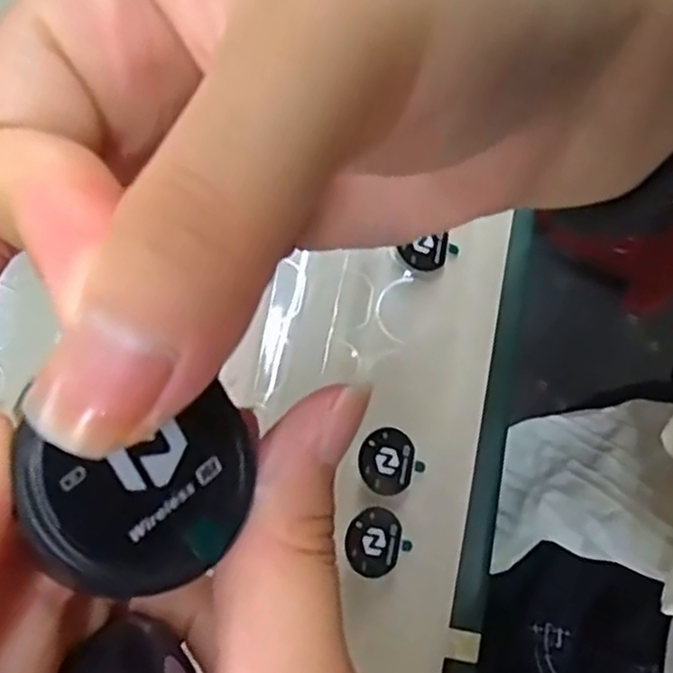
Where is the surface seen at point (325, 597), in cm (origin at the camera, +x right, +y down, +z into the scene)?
(-0.1, 3.4, 9.3)

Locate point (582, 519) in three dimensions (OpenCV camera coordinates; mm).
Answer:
(115, 85, 337)

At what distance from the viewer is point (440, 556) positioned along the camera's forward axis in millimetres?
267

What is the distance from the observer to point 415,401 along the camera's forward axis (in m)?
0.270

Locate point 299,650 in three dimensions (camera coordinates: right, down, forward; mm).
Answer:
(-4, 38, 88)

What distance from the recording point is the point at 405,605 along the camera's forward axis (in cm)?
26.3

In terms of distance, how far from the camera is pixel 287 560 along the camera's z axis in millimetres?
93

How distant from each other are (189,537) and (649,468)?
0.323 meters

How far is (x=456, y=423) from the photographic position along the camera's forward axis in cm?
27.2

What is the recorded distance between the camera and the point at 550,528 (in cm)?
34.9

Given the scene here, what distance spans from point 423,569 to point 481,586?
24mm

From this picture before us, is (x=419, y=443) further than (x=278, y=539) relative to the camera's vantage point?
Yes

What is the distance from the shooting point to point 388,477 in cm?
26.3

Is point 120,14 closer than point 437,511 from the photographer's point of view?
Yes

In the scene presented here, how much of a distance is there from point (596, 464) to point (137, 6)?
33.4cm

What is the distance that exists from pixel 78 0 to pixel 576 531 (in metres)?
0.320

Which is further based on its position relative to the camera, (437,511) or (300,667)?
(437,511)

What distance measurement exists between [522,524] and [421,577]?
109 millimetres

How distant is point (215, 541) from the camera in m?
0.088

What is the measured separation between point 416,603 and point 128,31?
22.6 cm

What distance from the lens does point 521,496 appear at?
0.371m
